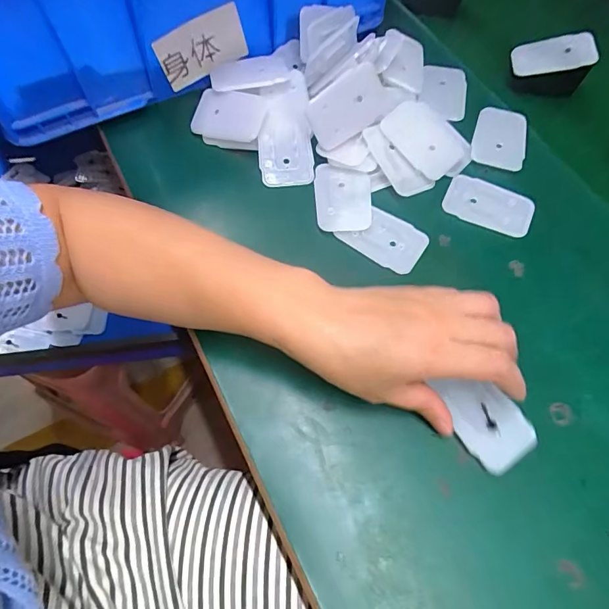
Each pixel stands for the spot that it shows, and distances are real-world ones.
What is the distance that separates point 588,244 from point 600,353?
0.09m

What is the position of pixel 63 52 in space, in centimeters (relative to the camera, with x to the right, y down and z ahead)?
(-18.4, -19.2, 32.4)

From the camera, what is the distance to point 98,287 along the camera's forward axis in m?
0.28

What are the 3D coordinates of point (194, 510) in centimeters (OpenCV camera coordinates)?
(-8.5, 16.0, 32.9)

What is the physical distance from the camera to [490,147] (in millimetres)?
372

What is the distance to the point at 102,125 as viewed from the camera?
37.8cm

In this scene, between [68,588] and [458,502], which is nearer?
[458,502]

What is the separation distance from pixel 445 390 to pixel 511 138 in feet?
0.80

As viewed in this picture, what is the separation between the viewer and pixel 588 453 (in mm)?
267

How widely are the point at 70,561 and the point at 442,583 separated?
256mm

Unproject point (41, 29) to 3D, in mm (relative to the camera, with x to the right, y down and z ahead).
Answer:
(-190, -198, 306)

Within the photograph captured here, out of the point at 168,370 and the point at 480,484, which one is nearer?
the point at 480,484

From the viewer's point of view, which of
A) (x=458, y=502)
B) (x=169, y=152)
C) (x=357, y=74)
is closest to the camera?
(x=458, y=502)

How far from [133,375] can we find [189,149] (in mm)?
831

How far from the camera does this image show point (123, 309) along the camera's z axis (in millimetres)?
285

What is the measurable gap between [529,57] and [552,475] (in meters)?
0.38

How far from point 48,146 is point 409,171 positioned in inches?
12.32

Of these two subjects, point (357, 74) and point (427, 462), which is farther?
point (357, 74)

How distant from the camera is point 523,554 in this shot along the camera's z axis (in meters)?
0.24

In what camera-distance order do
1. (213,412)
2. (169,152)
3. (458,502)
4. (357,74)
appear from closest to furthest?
(458,502) → (357,74) → (169,152) → (213,412)

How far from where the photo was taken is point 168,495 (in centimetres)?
33.8

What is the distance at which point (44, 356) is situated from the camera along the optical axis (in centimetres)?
50.3

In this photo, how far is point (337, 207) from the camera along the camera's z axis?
1.125 feet
